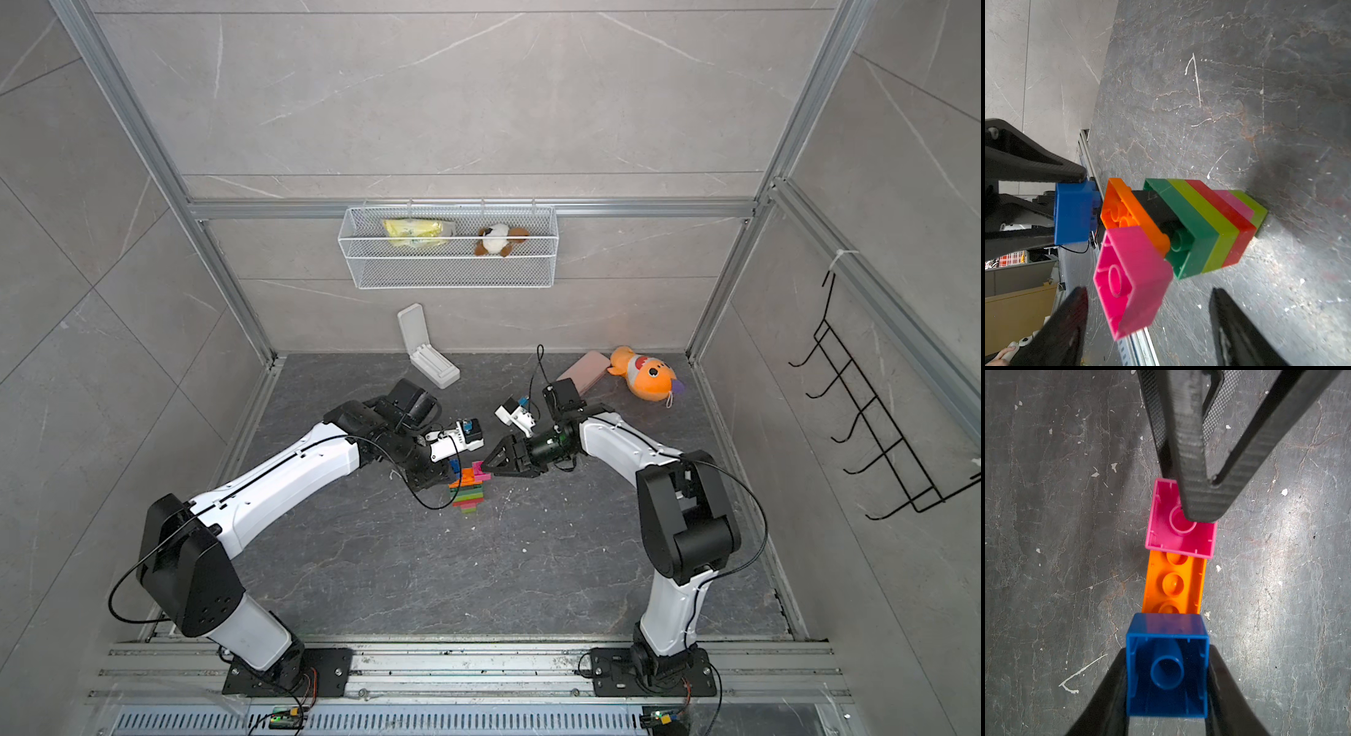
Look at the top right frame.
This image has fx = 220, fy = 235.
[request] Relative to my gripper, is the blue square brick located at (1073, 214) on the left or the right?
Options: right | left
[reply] left
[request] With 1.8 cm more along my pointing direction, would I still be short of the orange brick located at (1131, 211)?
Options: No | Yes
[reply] Yes
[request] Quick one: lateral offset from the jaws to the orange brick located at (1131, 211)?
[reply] Left: 1.3 cm.
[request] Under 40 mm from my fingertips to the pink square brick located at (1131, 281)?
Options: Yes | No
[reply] Yes
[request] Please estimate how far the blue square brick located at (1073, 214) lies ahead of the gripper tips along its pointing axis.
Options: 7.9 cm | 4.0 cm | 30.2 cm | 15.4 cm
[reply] 4.0 cm
